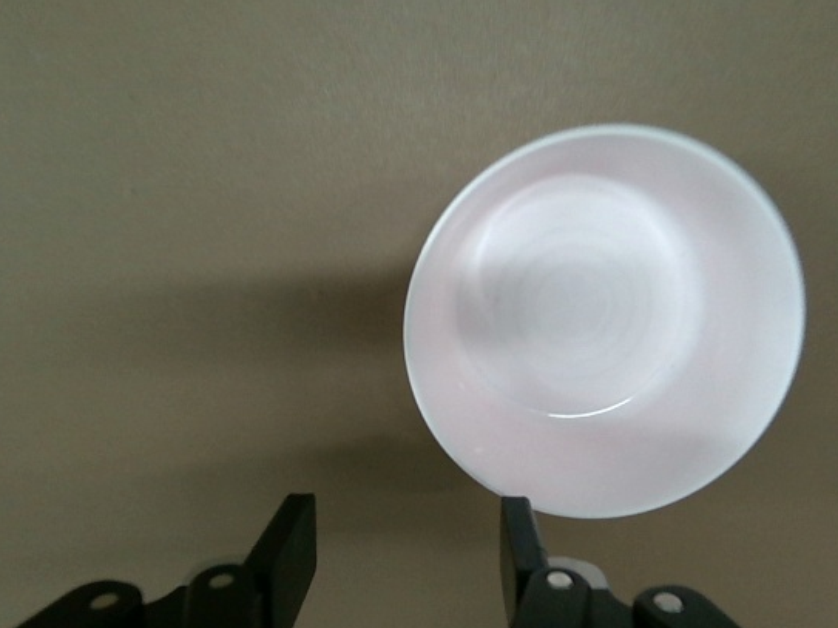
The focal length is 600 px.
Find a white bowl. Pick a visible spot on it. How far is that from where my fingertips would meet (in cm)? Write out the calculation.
Where the fingertips would meet: pixel (407, 525), depth: about 16.4 cm
White bowl: pixel (605, 300), depth: about 21.1 cm
Forward = object depth - fingertip depth = 21.1 - 16.4 = 4.7 cm
Right of the fingertips: about 6.7 cm
Down from the fingertips: about -6.2 cm
Distance = sqrt(forward^2 + right^2 + down^2) = sqrt(4.7^2 + 6.7^2 + (-6.2)^2) = 10.3 cm
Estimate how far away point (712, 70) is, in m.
0.202
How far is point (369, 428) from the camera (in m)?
0.224
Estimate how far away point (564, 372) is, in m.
0.217
